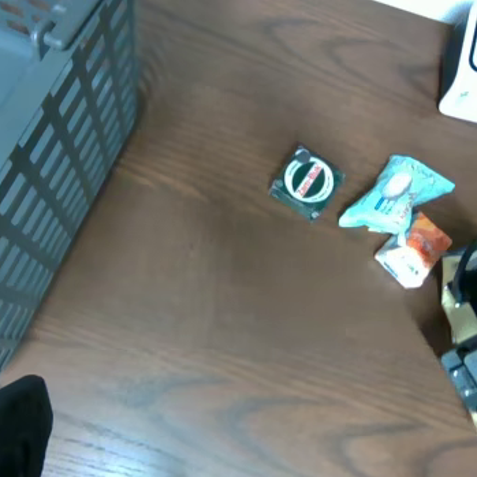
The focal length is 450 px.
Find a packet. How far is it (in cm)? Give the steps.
Pixel: (412, 185)
Edge pixels: (372, 231), (426, 167)
Size in pixels = √((426 - 372)² + (231 - 167)²) = 84 px
Actual size ≈ 9.6 cm
Depth = focal length × actual size / size in pixels = 450 × 9.6 / 84 = 51.4 cm
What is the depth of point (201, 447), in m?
0.434
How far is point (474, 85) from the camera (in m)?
0.517
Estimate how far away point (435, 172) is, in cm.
50.3
